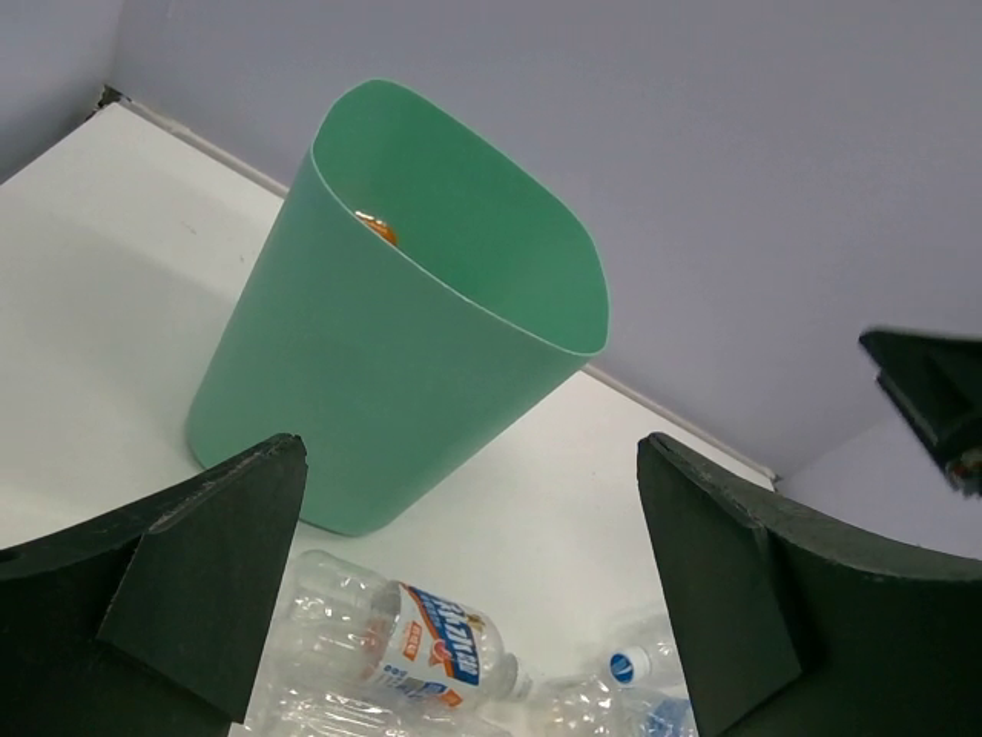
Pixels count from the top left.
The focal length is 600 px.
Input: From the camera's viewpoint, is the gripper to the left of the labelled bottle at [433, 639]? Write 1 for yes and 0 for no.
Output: 0
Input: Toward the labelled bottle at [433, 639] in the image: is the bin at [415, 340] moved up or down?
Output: down
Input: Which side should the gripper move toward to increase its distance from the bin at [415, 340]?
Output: right
